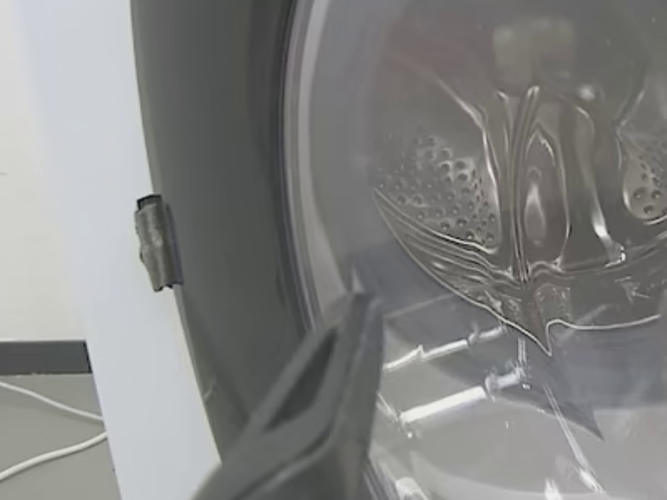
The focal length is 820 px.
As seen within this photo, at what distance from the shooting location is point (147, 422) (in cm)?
52.6

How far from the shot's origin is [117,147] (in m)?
0.456

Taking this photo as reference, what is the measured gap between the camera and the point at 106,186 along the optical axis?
46.6cm

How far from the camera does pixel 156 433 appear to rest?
1.732 feet

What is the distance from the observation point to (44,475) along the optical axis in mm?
1032

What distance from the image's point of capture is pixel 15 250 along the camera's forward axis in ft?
3.808

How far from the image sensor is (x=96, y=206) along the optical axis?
472mm
